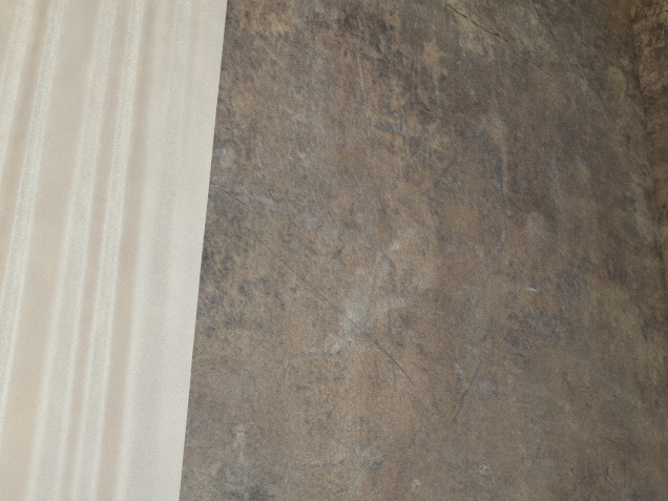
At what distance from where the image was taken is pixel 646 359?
6.52 meters

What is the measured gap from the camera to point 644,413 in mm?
6250

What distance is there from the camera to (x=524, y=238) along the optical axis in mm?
6240

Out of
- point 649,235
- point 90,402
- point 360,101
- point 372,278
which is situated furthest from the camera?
point 649,235

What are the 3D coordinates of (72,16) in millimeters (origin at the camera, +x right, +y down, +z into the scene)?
(-1236, -1096, 4611)

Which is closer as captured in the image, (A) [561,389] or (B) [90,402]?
(B) [90,402]

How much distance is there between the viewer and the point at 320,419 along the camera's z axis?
461cm

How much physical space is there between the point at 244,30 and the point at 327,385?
6.95ft

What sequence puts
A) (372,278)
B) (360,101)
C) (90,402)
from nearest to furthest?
1. (90,402)
2. (372,278)
3. (360,101)

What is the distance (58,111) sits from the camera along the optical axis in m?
4.32

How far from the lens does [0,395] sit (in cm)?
358

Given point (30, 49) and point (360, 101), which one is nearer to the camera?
point (30, 49)

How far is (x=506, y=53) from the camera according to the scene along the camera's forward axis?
7.03m

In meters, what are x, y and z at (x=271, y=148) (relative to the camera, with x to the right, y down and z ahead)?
(-0.34, -0.55, 5.21)

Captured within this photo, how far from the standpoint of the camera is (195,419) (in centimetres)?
419

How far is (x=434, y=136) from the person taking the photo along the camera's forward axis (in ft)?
20.1

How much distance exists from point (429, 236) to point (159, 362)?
2.19 meters

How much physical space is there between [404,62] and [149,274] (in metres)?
2.77

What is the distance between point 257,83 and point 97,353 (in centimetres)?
209

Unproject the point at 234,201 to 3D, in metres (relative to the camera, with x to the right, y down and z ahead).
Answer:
(-0.51, -0.25, 4.89)

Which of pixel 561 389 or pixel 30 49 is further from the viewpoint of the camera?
pixel 561 389

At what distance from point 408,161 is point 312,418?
1.97 m

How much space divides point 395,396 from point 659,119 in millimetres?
4171
